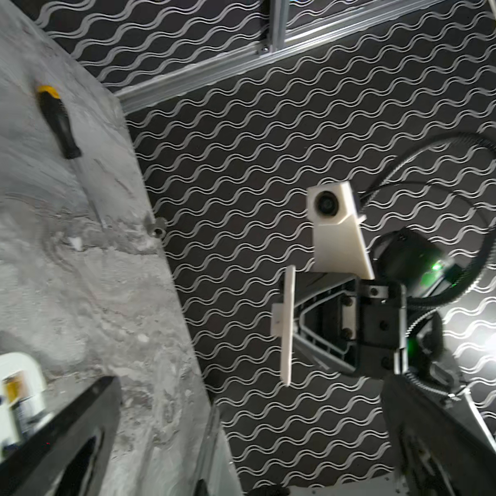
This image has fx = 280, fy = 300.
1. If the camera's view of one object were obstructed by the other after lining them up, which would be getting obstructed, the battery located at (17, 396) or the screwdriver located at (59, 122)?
the screwdriver
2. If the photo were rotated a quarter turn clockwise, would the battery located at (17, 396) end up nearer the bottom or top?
top
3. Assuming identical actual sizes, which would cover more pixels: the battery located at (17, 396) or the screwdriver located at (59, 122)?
the battery
